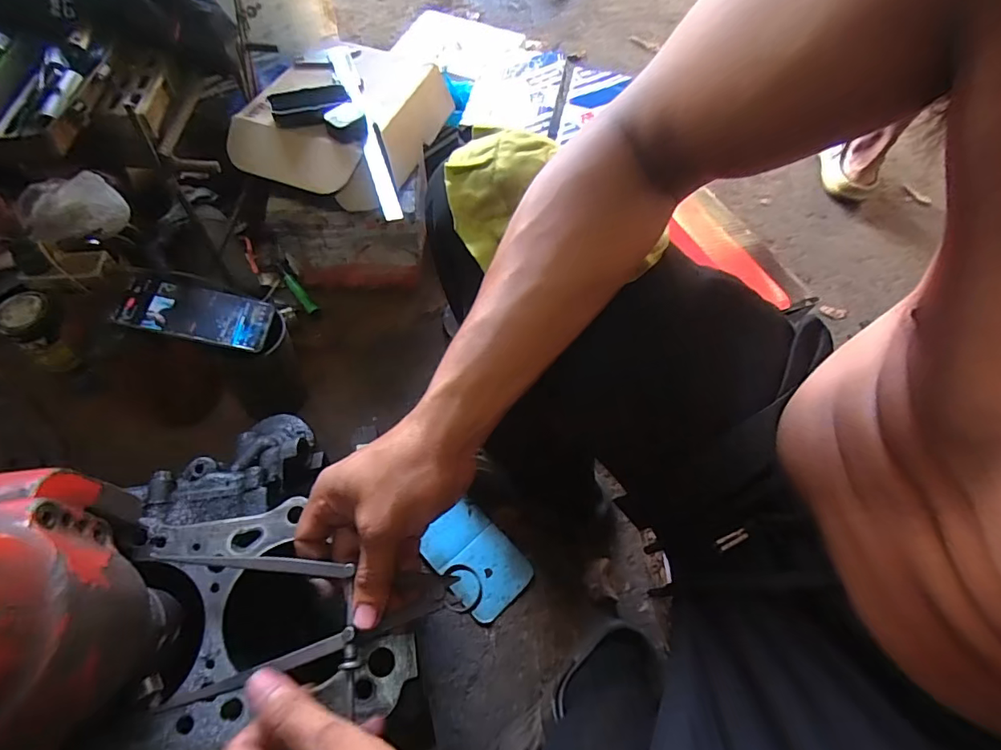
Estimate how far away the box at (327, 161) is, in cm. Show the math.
Opposite edges: (242, 108), (415, 172)
Real span parallel to the image plane ~ 27.1 cm
Span in pixels = sqrt((415 - 242)**2 + (172 - 108)**2) = 184 px
Focal length ~ 490 px
Depth = focal length * real span / span in pixels = 490 * 27.1 / 184 = 72.2 cm
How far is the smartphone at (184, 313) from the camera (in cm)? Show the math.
Opposite edges: (126, 296), (271, 326)
Real span parallel to the image plane ~ 17.8 cm
Span in pixels = sqrt((271 - 126)**2 + (326 - 296)**2) = 148 px
Depth = focal length * real span / span in pixels = 490 * 17.8 / 148 = 58.9 cm
